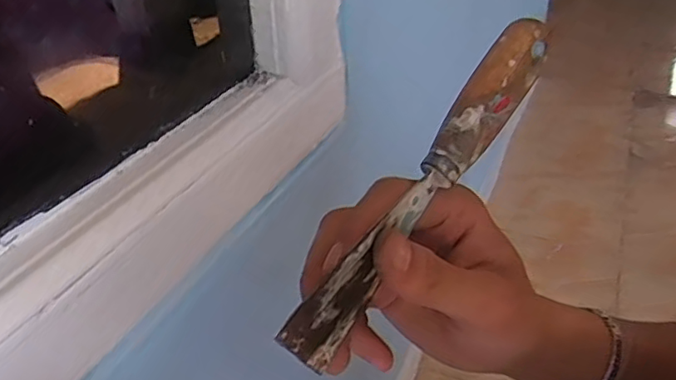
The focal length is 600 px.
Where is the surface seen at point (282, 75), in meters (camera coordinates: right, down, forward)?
(-0.031, -0.064, 0.336)

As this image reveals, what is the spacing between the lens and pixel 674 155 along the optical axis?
1.535 m

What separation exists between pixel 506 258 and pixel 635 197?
1.240 meters

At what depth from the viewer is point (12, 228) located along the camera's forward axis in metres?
0.217

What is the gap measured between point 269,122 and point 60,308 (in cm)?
14.6

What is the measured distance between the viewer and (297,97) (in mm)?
338

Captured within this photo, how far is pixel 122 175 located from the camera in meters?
0.256

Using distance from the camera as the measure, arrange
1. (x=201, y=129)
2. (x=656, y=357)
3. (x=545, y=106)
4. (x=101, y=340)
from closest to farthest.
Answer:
(x=101, y=340) < (x=201, y=129) < (x=656, y=357) < (x=545, y=106)

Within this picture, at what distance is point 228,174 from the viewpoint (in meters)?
0.285

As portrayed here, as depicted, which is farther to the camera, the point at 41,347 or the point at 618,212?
the point at 618,212

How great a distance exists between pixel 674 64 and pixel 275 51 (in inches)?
77.64

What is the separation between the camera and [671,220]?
1270 millimetres

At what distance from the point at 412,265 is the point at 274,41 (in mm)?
158

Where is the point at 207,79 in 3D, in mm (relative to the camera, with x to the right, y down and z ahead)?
(-76, -64, 351)

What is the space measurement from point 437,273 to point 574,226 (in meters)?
1.127

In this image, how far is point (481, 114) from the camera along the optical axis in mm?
245

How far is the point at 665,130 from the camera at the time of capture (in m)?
1.631

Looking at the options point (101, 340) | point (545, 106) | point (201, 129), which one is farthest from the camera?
point (545, 106)

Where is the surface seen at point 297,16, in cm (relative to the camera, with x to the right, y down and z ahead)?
(-2.2, -9.3, 32.4)

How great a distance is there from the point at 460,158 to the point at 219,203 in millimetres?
113

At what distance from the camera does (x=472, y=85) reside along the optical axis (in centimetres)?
25.0

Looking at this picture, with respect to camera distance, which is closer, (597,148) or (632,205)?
(632,205)

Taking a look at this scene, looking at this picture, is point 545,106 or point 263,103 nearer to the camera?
point 263,103
